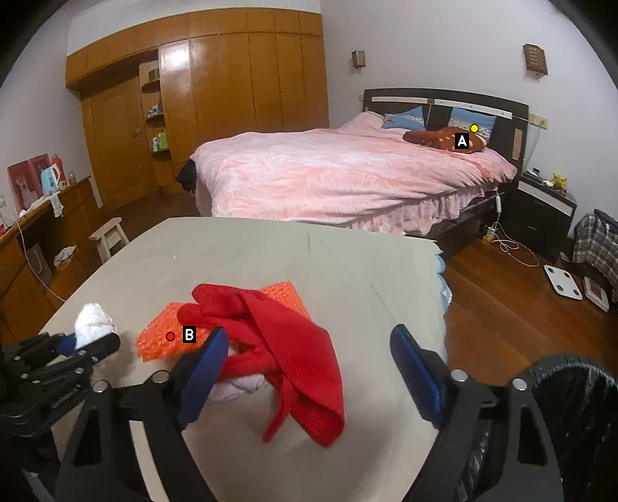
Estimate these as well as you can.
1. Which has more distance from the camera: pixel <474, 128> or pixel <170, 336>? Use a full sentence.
From the camera's viewpoint, the farther of pixel <170, 336> and pixel <474, 128> is pixel <474, 128>.
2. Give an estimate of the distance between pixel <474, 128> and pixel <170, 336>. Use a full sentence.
Going straight from pixel <474, 128> to pixel <170, 336> covers 83.2 in.
